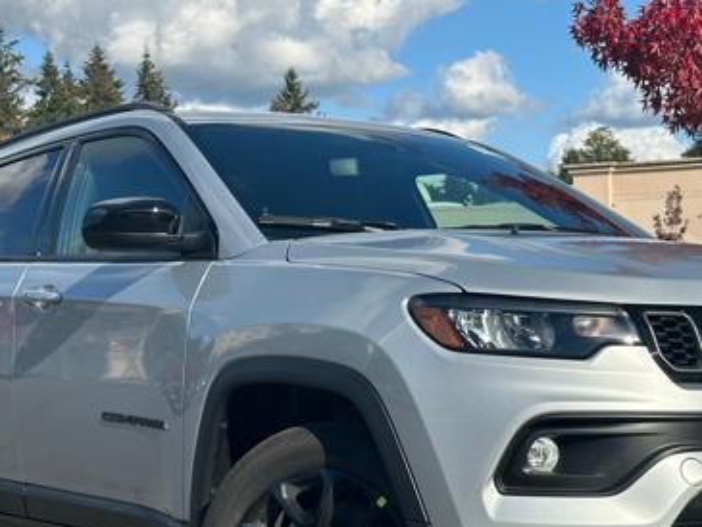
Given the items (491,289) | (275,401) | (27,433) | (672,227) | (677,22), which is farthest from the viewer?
(672,227)

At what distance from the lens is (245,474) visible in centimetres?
434

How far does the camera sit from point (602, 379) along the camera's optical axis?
3680 mm

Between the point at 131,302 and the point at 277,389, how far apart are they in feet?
2.24

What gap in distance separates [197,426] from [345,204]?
0.89 meters

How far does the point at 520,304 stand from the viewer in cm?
383

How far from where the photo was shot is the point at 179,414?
15.2 feet

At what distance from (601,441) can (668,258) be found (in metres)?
0.78

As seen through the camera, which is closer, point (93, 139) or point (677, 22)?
point (93, 139)

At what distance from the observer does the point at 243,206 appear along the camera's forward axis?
482cm

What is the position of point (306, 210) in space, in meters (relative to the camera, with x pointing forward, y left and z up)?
(4.89, 0.14, 0.17)

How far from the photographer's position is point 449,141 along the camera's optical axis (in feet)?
19.4

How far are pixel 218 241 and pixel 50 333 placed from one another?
0.89 metres

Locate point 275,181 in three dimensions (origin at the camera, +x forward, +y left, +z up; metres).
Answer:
(5.01, 0.24, 0.26)

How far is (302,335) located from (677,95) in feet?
28.1

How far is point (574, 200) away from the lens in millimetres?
5653

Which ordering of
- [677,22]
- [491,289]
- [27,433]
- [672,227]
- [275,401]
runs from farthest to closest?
[672,227], [677,22], [27,433], [275,401], [491,289]

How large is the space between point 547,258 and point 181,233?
1.31m

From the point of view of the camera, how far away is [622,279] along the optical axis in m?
3.85

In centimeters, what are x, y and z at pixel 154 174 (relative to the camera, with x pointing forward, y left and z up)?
(523, 65, 30)

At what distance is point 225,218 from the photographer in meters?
4.78

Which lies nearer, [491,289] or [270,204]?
[491,289]
